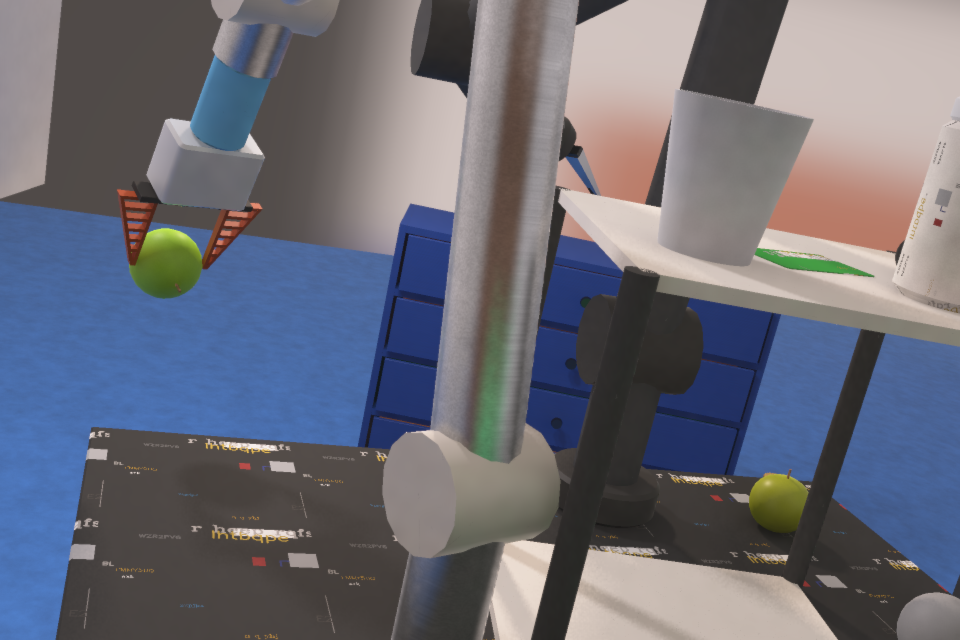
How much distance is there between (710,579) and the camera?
0.924 metres

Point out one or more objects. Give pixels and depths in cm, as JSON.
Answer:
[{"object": "card", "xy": [808, 262], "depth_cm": 72.2}]

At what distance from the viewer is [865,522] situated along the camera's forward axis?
330.4 cm

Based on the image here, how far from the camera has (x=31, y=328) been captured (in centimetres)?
341.7

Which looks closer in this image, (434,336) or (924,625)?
(924,625)

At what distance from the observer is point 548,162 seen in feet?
1.857

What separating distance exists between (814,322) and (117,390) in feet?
14.068

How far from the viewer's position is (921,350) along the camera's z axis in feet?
19.594

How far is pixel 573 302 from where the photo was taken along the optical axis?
2.405m

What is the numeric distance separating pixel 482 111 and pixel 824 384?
4559 millimetres

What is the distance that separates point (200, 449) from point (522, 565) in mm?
329

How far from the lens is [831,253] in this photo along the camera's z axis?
2.609 ft

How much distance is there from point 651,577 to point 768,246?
318mm

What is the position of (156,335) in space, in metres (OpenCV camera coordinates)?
(-1.119, 0.054, 3.598)

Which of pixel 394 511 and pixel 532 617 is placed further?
pixel 532 617

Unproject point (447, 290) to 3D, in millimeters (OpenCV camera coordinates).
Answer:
(-18, -17, 589)

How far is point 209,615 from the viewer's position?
0.734 m

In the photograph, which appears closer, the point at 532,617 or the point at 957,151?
the point at 957,151
